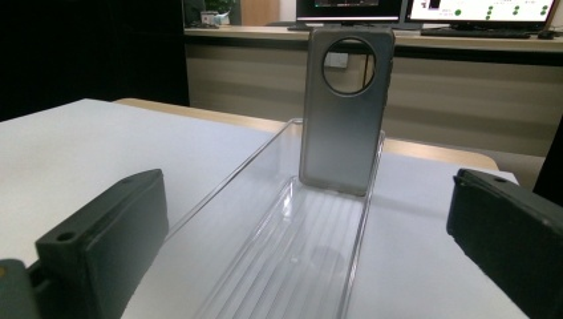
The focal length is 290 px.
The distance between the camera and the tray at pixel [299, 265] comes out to twenty-three centimetres.
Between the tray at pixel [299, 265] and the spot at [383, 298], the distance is six centimetres.
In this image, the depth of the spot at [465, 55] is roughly ninety centimetres.
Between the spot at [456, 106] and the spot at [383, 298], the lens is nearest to the spot at [383, 298].
